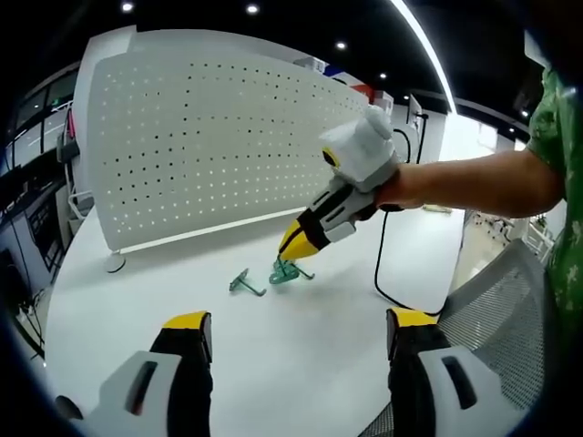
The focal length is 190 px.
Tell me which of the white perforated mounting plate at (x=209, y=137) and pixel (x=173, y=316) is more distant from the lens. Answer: the white perforated mounting plate at (x=209, y=137)
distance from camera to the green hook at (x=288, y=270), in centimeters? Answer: around 26.4 centimeters
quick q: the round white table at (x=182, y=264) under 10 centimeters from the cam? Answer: no
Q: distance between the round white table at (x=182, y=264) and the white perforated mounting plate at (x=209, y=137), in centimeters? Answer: around 22.8 centimeters
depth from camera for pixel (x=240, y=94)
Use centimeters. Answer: around 29.0 centimeters
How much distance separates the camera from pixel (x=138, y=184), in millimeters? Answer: around 244 millimeters
